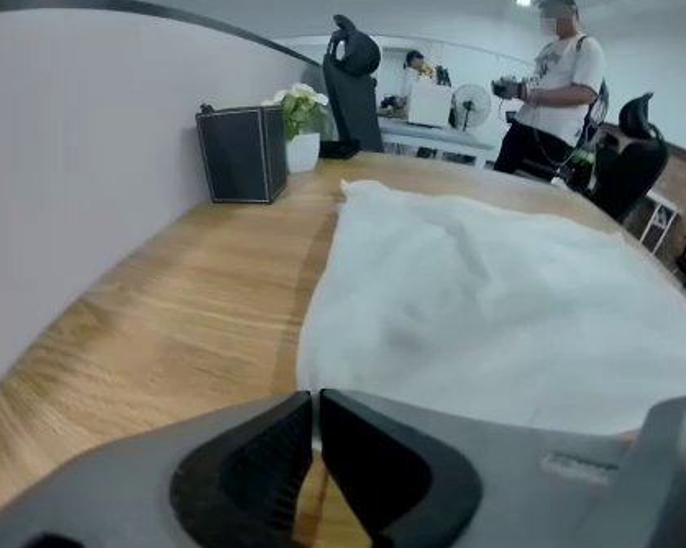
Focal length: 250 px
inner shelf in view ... no
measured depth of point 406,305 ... 0.159m
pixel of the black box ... 240,153
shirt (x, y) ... 496,301
